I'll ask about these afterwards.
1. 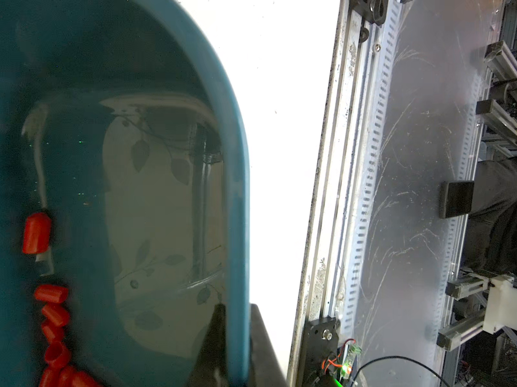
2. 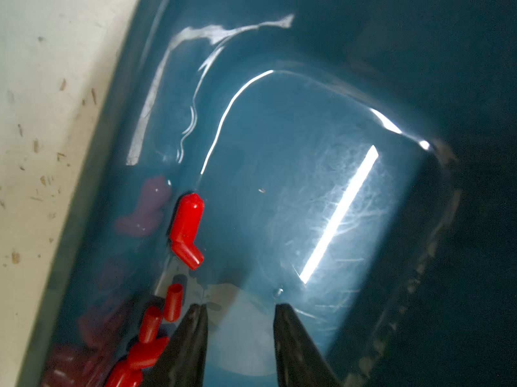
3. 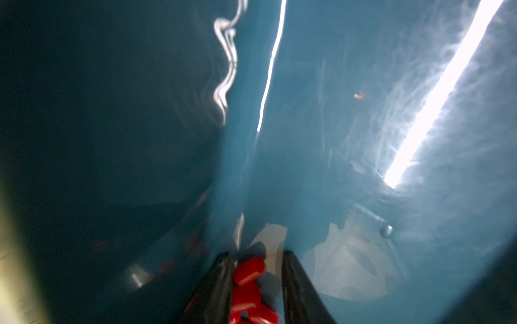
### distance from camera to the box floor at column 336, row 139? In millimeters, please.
70 mm

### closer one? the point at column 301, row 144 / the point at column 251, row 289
The point at column 301, row 144

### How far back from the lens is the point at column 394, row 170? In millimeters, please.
70 mm

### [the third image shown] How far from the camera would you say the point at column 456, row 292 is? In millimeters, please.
82 mm

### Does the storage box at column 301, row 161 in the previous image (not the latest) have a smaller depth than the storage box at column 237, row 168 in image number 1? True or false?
False

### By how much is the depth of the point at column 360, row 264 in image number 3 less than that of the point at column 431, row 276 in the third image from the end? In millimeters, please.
435 mm

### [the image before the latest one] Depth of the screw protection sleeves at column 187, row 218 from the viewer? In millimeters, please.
106 mm

